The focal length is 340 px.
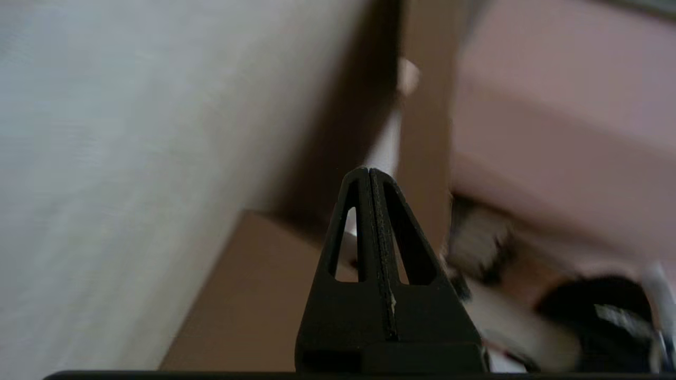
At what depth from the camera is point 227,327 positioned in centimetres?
23.4

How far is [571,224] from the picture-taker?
87.6 cm

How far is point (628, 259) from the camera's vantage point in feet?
2.92

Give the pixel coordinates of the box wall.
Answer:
(422, 153)

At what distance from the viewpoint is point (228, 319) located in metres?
0.24

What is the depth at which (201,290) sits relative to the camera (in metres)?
0.25

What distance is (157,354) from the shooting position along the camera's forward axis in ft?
0.77

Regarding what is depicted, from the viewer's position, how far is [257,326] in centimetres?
23.4

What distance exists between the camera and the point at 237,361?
0.740 feet
